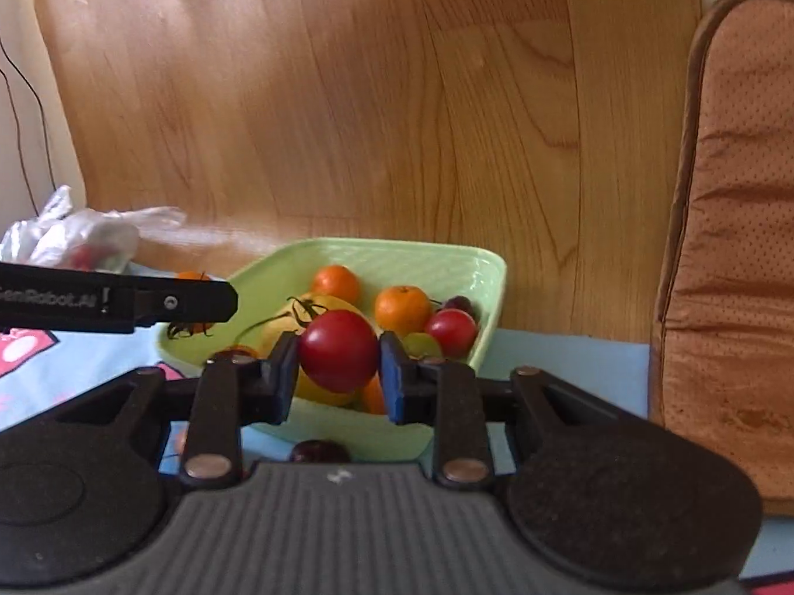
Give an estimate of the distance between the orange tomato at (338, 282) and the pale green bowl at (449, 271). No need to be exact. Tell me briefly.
Approximately 0.07 m.
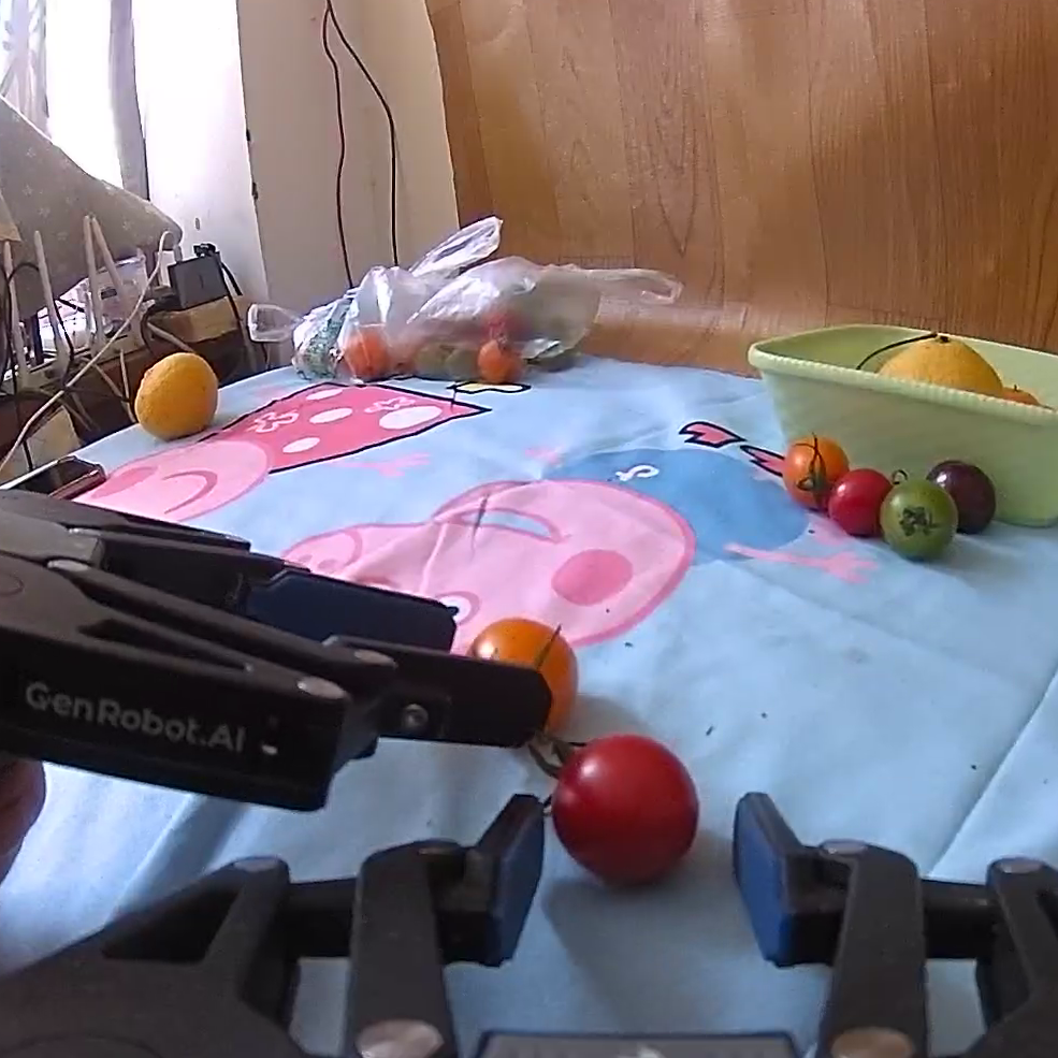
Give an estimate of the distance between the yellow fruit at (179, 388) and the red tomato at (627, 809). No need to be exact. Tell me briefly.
Approximately 0.49 m.
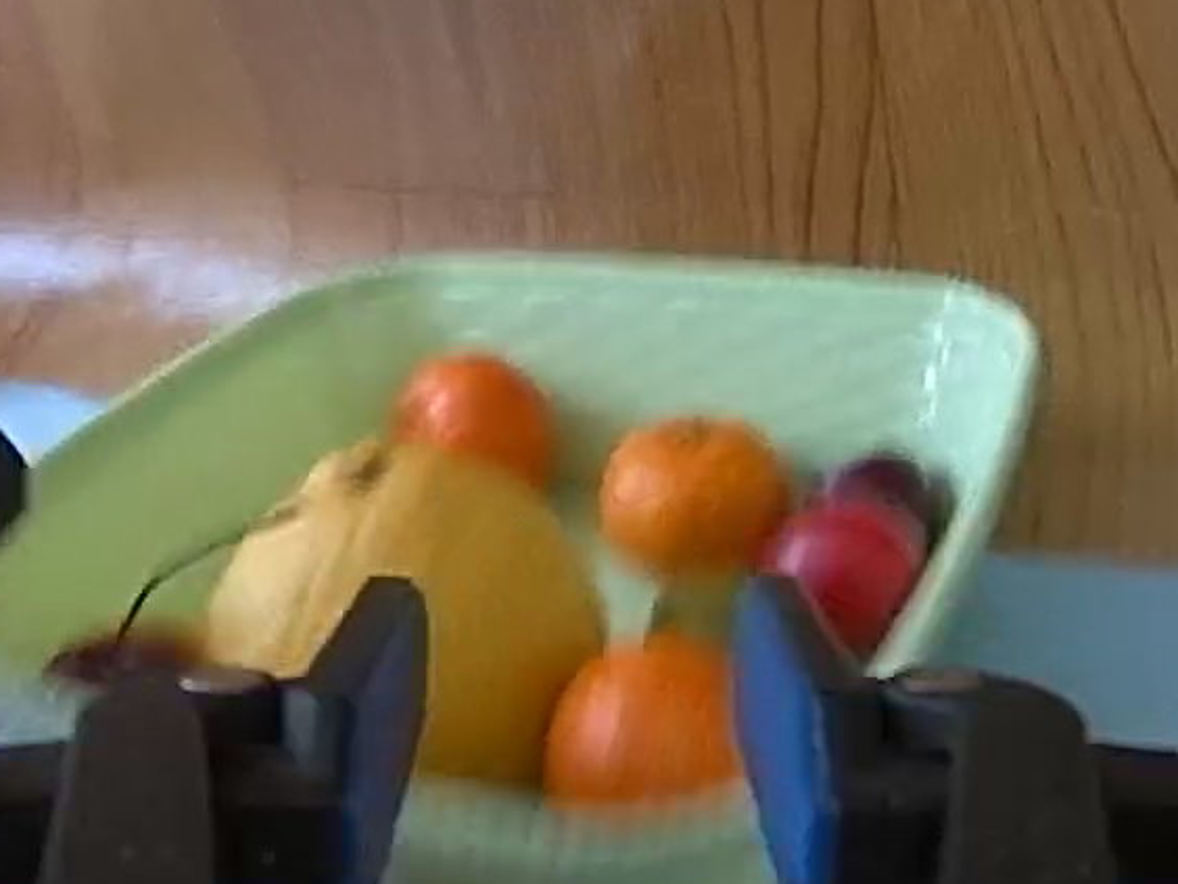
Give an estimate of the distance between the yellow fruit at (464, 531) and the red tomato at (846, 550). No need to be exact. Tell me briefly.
Approximately 0.07 m.
